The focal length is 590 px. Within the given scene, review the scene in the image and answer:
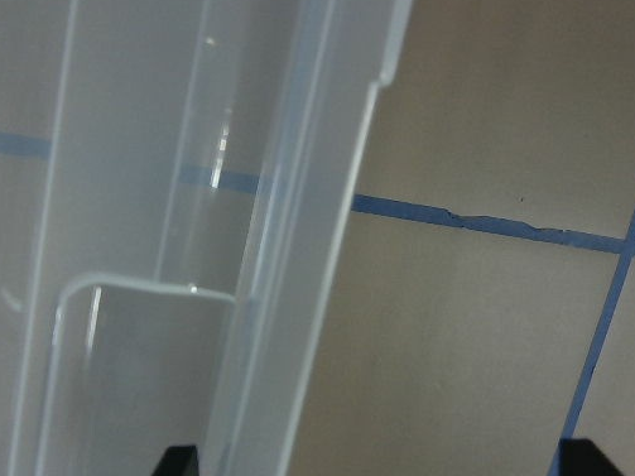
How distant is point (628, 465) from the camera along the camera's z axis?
0.44 metres

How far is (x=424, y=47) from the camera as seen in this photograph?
1.035 ft

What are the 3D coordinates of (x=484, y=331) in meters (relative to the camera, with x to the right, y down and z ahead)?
(0.107, 0.060, 0.375)

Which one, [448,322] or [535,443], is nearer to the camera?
[448,322]

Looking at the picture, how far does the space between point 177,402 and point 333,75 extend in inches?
8.07

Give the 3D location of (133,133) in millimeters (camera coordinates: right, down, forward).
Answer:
(-92, -52, 296)

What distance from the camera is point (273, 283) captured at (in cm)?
33.5

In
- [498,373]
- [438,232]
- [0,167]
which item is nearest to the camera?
[0,167]

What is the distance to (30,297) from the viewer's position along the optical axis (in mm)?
307

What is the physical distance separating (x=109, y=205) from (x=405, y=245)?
0.544ft

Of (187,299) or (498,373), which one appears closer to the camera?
(187,299)

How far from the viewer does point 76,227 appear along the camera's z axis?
0.992 feet

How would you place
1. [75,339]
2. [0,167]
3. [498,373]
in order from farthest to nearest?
[498,373] > [75,339] > [0,167]

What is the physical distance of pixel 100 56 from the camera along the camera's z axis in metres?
0.28

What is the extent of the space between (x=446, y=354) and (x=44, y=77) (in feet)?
0.90

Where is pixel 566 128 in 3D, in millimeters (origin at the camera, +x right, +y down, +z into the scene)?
(148, -66, 347)

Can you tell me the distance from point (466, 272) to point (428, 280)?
25 millimetres

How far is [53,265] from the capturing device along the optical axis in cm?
30.5

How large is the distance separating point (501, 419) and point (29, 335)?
11.81 inches

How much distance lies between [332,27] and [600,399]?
1.036 feet

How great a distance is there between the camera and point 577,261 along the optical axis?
37.5 cm

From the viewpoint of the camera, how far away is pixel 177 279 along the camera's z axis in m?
0.32

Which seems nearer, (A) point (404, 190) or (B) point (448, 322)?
(A) point (404, 190)
